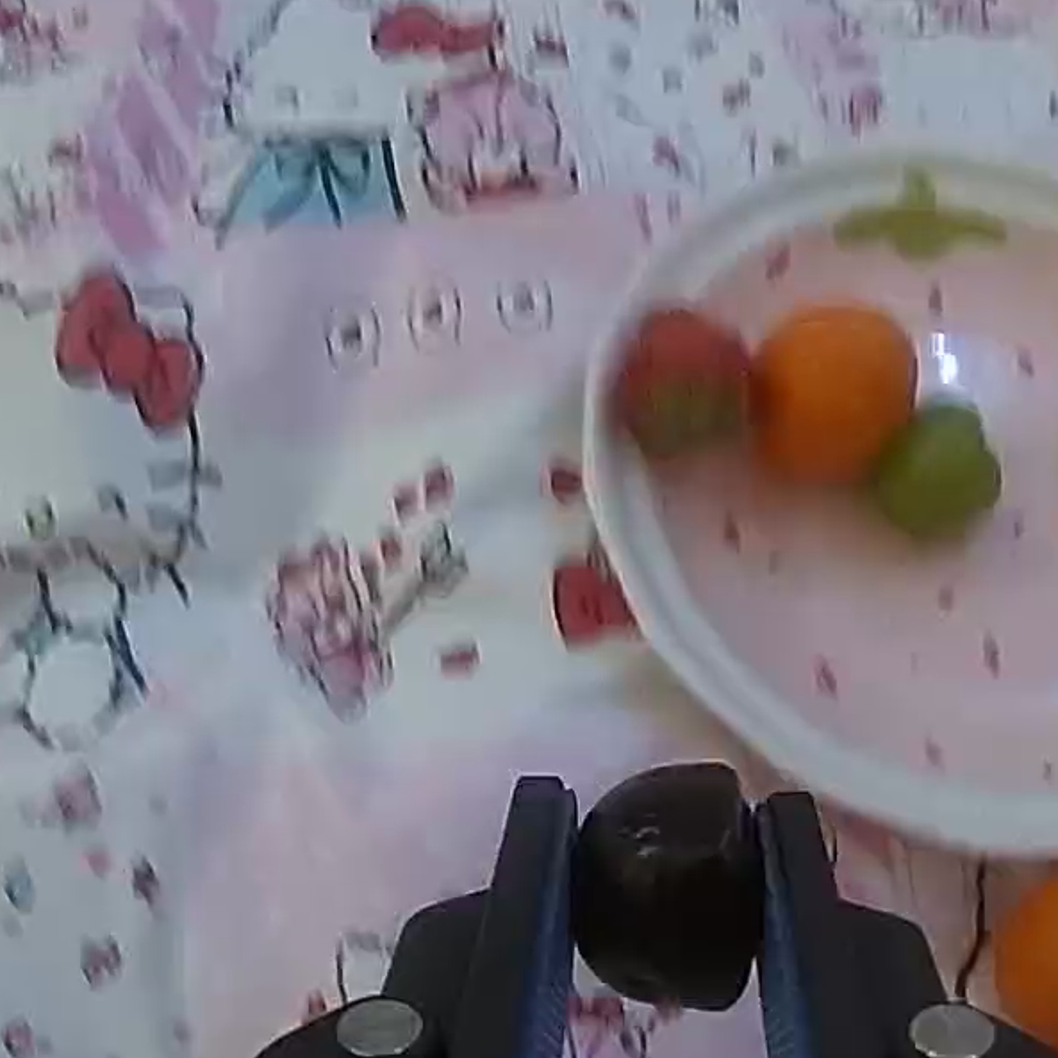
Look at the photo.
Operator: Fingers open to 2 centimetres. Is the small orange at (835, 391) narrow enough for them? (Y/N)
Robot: N
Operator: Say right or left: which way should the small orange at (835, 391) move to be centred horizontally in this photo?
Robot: Left
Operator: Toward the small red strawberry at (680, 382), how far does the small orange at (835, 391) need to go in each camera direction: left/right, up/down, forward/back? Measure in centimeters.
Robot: Left by 3.5 centimetres, up by 0.0 centimetres and back by 0.8 centimetres
